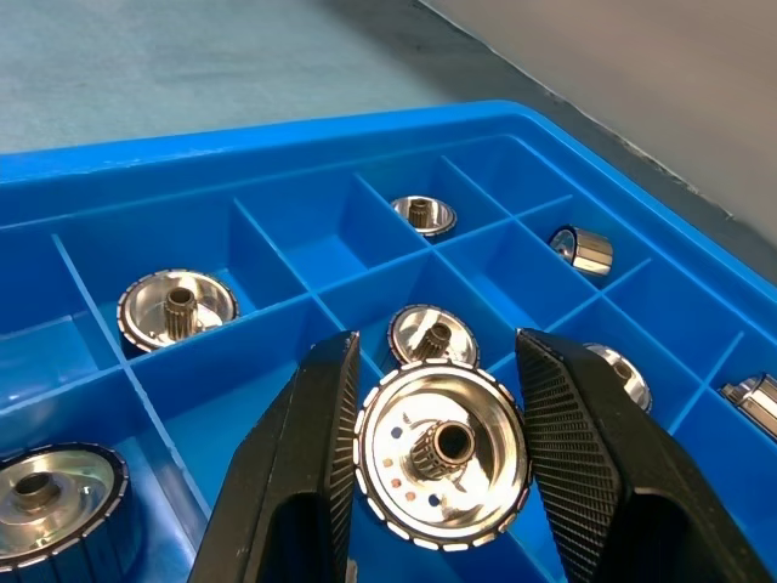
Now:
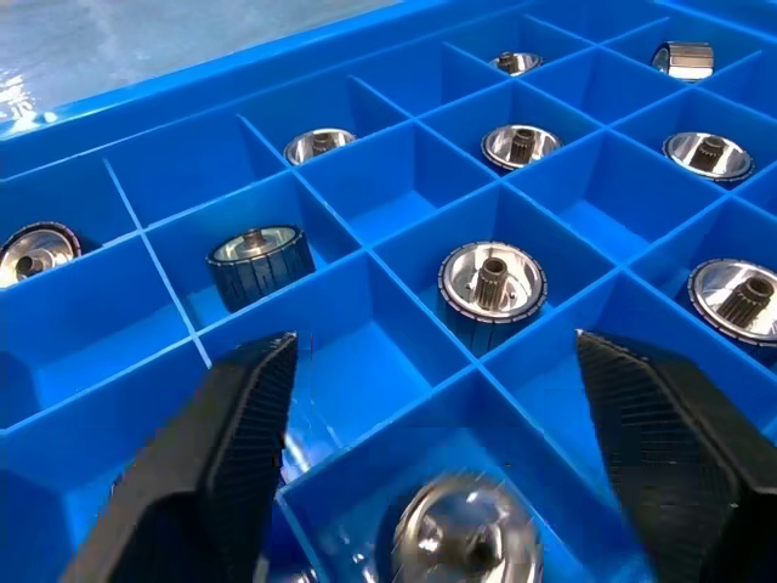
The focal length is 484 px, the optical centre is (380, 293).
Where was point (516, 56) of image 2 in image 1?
[426, 206]
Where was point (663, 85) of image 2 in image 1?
[573, 281]
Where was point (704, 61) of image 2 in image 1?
[605, 257]
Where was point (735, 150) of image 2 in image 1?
[640, 376]
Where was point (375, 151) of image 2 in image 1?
[252, 330]
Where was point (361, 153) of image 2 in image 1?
[231, 335]
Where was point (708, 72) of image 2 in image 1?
[606, 270]
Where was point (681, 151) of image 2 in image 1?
hidden
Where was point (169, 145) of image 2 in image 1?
out of view
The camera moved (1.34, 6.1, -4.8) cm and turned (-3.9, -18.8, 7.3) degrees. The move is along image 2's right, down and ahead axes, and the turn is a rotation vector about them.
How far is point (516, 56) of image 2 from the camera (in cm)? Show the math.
Match in image 1: (426, 206)
Lens distortion: small
With the camera's turn undone = (426, 206) rotated by (3.9, 18.8, -7.3) degrees = (584, 145)
Parallax in y = 145 - 56 = 89 px
Pixels from centre = 145 - 293 = -148 px
Depth = (focal length * move down - pixels from centre * move ahead) / parallax = (484 * 6.1 - (-148) * (-4.8)) / 89 = (2952.4 - 710.4) / 89 = 2242 / 89 = 25.2 cm
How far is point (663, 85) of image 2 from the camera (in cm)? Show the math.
Match in image 1: (573, 281)
Lens distortion: small
With the camera's turn undone = (573, 281) rotated by (3.9, 18.8, -7.3) degrees = (789, 200)
Parallax in x = 789 - 663 = 126 px
Pixels from centre = 789 - 380 = 409 px
Depth = (focal length * move right - pixels from centre * move ahead) / parallax = (484 * 1.34 - 409 * (-4.8)) / 126 = (648.56 - (-1963.2)) / 126 = 2611.76 / 126 = 20.7 cm
